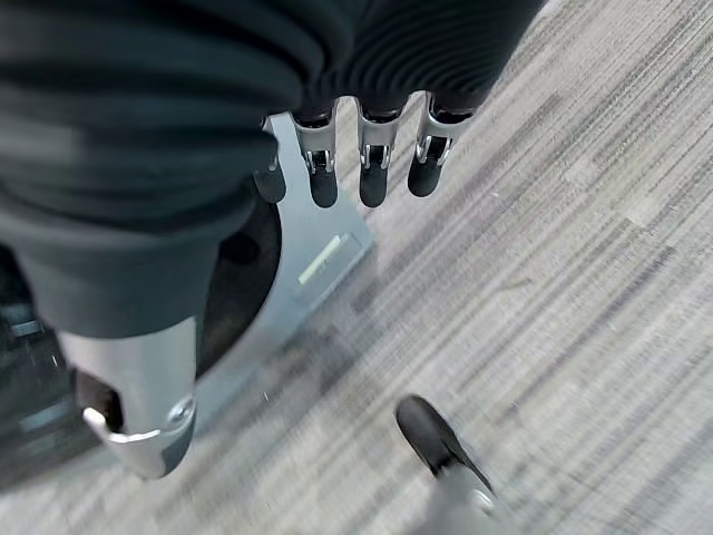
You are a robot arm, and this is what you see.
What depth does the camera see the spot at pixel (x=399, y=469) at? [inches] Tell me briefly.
The spot at pixel (x=399, y=469) lies at roughly 22.3in from the camera.

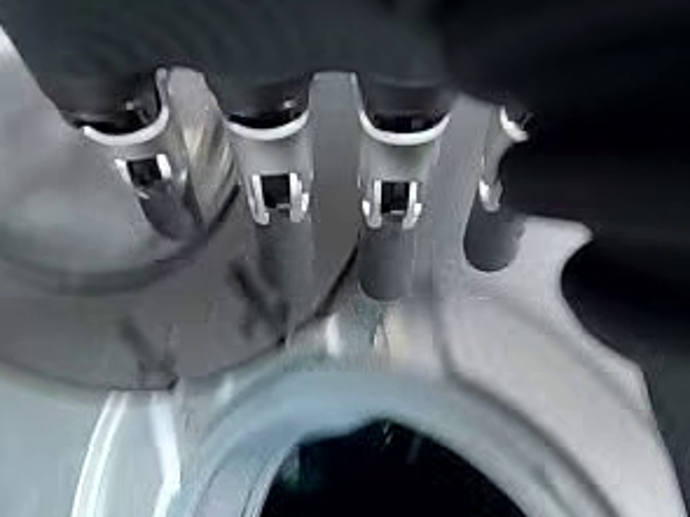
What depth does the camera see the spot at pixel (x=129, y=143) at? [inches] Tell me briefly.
The spot at pixel (x=129, y=143) lies at roughly 5.5in from the camera.

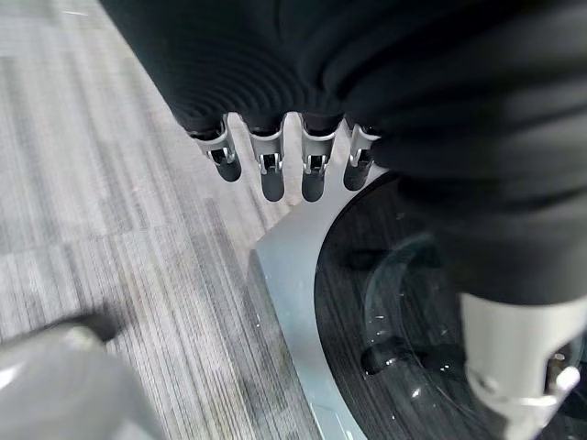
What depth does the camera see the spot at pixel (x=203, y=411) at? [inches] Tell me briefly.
The spot at pixel (x=203, y=411) lies at roughly 21.5in from the camera.

